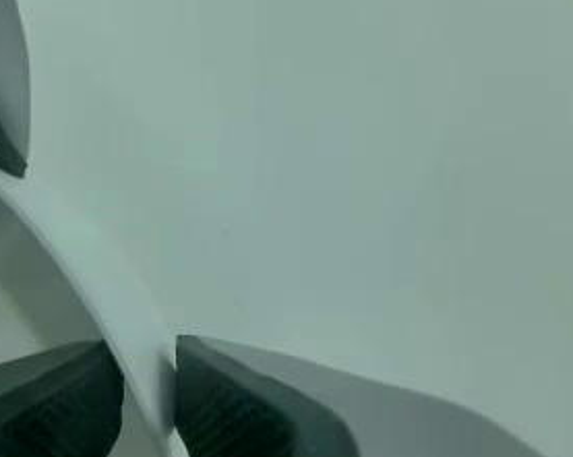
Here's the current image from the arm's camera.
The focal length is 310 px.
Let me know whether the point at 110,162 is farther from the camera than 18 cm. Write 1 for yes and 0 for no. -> 1
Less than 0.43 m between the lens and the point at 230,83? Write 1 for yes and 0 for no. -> 1
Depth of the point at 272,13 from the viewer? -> The camera is 29.7 cm from the point at 272,13.
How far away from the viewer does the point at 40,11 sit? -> 25.0 cm.
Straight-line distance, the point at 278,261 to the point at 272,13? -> My estimate is 25.9 cm.
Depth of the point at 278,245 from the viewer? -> I'd say 32.7 cm.
